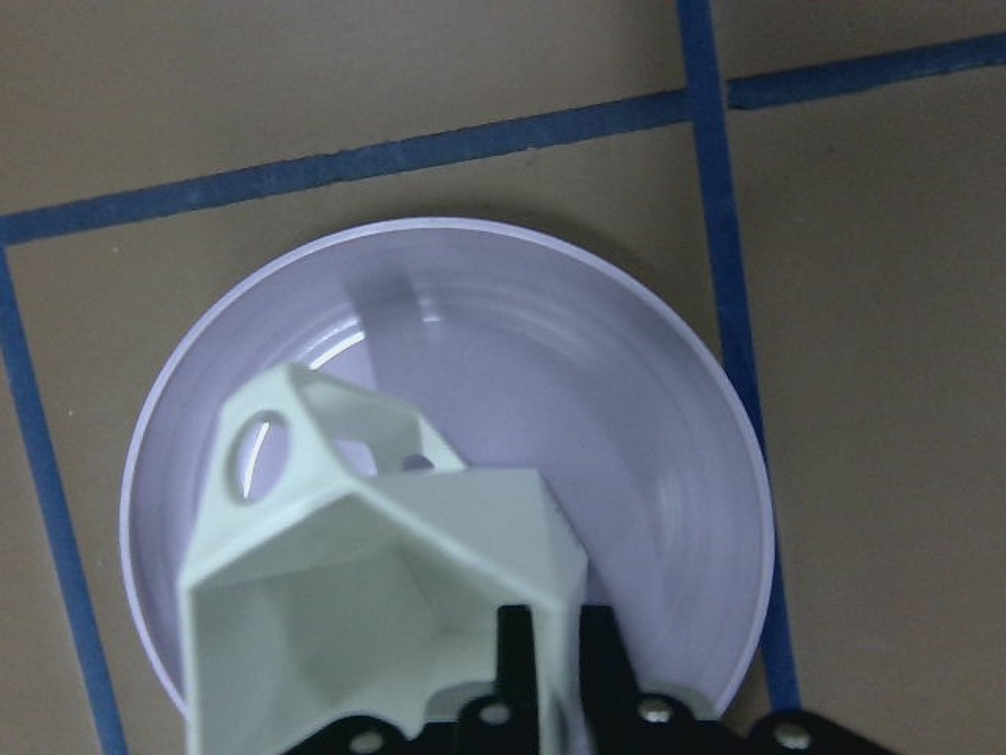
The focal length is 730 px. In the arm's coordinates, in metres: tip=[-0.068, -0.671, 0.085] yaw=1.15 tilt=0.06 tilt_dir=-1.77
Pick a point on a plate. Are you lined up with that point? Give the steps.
Plate: at (539, 357)
Spot straight below the gripper: (559, 542)
Error right in the picture ≈ -0.007 m
Error up in the picture ≈ 0.056 m
Picture right, in the arm's axes = (cos(yaw), sin(yaw)) = (cos(1.15), sin(1.15)) = (0.408, 0.913)
Picture up, in the arm's axes = (-sin(yaw), cos(yaw)) = (-0.913, 0.408)
Move = error right · picture right + error up · picture up = -0.007 · (0.408, 0.913) + 0.056 · (-0.913, 0.408) = (-0.054, 0.016) m
Target = tip + move = (-0.068, -0.671) + (-0.054, 0.016) = (-0.122, -0.655) m
Length of the move = √((-0.054)² + 0.016²) = 0.056 m
Lined up (within 0.02 m)? 0.056 ≥ 0.02, so no
